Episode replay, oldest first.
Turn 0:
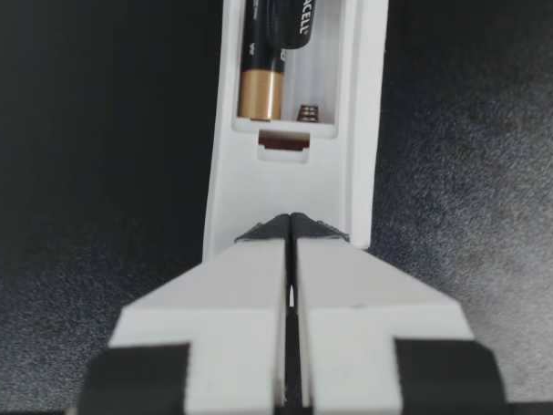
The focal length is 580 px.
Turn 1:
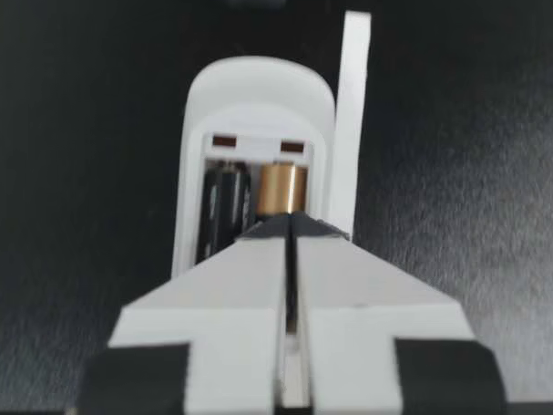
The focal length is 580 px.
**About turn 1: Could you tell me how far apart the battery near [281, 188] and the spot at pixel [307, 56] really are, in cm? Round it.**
5

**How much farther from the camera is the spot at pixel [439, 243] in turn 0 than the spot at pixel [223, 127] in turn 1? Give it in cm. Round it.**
3

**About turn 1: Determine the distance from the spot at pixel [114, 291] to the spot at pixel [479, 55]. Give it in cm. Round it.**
14

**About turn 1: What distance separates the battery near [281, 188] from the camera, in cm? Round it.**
17

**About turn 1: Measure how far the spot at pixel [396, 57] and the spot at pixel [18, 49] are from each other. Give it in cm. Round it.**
12

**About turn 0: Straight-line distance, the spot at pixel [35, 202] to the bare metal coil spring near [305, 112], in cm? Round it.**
10

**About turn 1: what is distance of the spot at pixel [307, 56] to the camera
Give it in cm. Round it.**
19

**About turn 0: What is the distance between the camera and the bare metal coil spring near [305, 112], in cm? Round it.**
19

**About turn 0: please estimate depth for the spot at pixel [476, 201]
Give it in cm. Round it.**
20

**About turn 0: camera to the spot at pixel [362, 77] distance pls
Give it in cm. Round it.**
19

